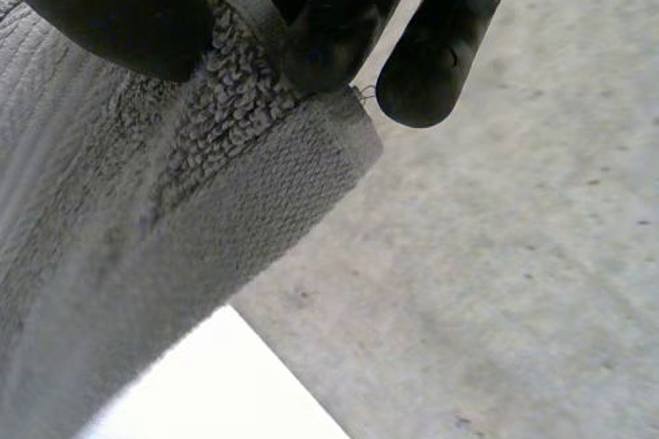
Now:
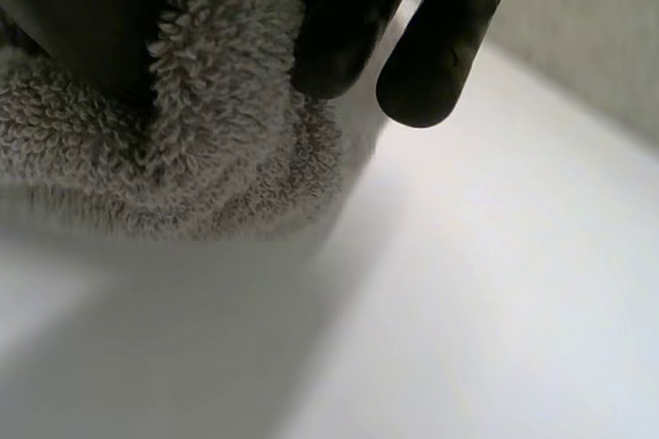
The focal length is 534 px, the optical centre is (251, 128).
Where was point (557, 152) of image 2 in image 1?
out of view
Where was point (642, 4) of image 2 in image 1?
[577, 402]
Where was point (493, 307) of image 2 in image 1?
out of view
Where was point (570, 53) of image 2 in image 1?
[501, 422]
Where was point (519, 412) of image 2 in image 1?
out of view
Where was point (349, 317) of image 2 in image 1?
out of view
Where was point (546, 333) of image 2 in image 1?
out of view
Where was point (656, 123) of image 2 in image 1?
out of view
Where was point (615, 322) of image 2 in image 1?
out of view
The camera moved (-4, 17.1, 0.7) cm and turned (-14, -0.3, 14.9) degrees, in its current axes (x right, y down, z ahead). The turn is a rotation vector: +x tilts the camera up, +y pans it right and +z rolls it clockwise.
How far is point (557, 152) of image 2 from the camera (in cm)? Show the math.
In image 1: out of view, so can't triangulate
Depth ≈ 47.1 cm
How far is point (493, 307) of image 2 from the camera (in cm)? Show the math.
In image 1: out of view, so can't triangulate
Depth ≈ 33.5 cm
